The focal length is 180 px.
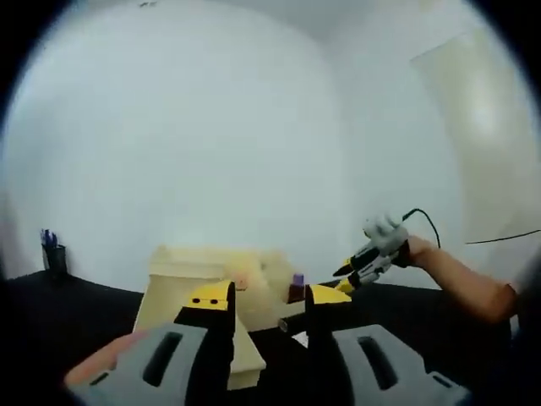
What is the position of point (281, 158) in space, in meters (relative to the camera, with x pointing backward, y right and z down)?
(-0.629, 0.027, -0.161)

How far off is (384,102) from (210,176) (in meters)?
0.73

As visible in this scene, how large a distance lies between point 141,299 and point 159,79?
0.74m

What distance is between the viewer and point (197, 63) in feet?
1.72

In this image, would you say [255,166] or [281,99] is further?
[281,99]

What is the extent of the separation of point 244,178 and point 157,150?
0.29 m

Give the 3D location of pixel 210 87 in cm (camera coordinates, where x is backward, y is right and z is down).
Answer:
(-54.0, -23.8, -43.5)

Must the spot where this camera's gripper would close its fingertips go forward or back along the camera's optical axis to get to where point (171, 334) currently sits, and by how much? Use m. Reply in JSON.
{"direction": "back", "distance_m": 0.077}

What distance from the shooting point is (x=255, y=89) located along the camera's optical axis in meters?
0.62

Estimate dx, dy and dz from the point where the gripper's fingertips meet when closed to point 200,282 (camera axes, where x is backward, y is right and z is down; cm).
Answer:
(-13.8, -11.9, 8.2)

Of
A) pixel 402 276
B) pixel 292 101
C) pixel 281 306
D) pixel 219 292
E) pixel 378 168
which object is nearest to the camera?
pixel 219 292

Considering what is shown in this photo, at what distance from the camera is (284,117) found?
66.0cm

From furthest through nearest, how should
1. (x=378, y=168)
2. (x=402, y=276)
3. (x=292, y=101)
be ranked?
1. (x=292, y=101)
2. (x=378, y=168)
3. (x=402, y=276)

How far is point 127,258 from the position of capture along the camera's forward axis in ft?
1.19

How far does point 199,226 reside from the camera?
47.9cm

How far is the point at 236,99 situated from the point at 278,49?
49.4 cm

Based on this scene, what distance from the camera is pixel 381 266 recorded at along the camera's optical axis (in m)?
0.26

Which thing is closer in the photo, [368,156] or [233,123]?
[233,123]

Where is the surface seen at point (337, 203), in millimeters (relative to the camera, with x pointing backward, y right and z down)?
(-724, 271, -1)

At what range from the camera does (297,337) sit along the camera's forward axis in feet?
0.86

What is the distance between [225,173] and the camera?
20.98 inches

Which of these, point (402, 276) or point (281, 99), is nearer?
point (402, 276)

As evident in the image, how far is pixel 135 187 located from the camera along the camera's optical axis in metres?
0.40

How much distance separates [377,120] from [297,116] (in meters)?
0.34

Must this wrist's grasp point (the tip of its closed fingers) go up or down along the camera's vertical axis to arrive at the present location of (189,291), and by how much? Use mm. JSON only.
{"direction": "down", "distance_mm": 97}

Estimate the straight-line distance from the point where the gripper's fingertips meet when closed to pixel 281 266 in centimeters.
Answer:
41.8

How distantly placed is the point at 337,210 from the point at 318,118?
16.65 inches
